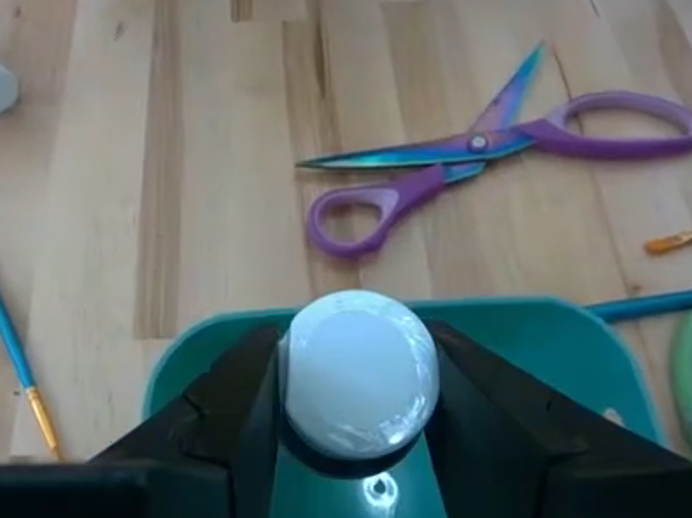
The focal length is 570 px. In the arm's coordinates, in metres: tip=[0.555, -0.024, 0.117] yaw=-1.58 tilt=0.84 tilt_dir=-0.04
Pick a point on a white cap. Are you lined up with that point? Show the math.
White cap: at (360, 424)
Spot straight below the gripper: (351, 343)
Offset right in the picture ≈ -0.001 m
Offset up in the picture ≈ -0.018 m
Picture right, in the arm's axes = (cos(yaw), sin(yaw)) = (cos(-1.58), sin(-1.58)) = (-0.009, -1.000)
Picture up, in the arm's axes = (-sin(yaw), cos(yaw)) = (1.000, -0.009)
Move = offset right × picture right + offset up × picture up = -0.001 × (-0.009, -1.000) + (-0.018) × (1.000, -0.009) = (-0.018, 0.001) m
Goal = tip + move = (0.555, -0.024) + (-0.018, 0.001) = (0.537, -0.023) m
Distance to move = √((-0.018)² + 0.001²) = 0.018 m
Lined up (within 0.02 m)? 0.018 < 0.02, so yes
